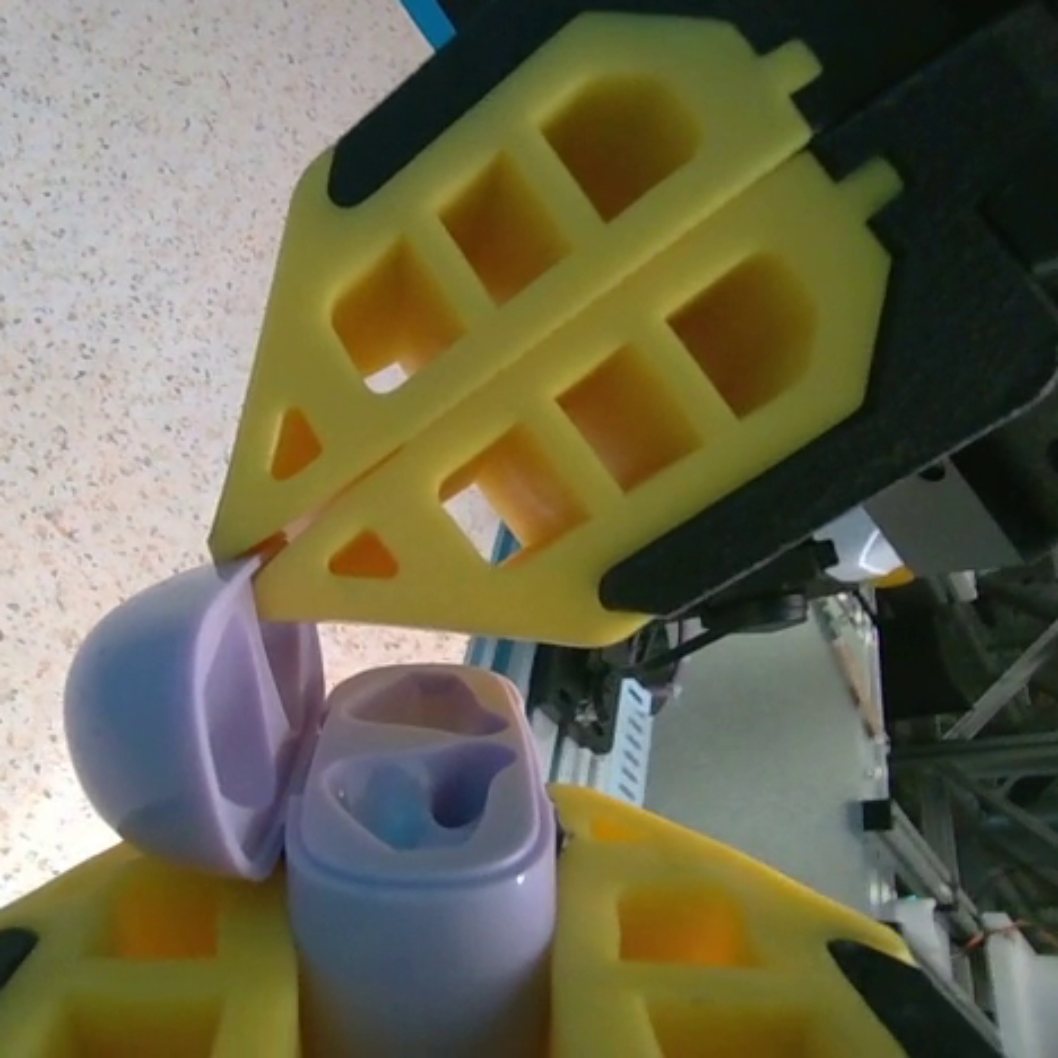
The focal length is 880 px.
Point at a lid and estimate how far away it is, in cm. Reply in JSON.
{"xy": [193, 695], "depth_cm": 6.2}
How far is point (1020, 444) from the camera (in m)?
0.099
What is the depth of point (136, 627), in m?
0.067
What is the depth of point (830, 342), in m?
0.068
